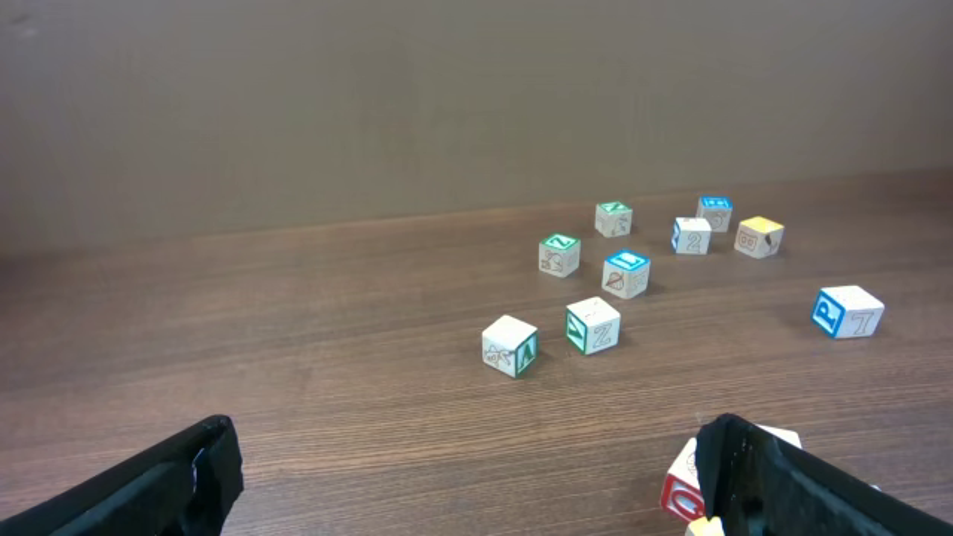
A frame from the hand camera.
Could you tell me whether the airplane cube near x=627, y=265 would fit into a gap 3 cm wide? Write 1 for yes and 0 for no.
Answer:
0
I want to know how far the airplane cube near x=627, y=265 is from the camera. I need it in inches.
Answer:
The depth is 16.8 in.
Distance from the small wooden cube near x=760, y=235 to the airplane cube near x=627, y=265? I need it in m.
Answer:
It comes to 0.157 m.
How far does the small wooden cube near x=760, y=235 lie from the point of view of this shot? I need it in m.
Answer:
0.474 m or so.
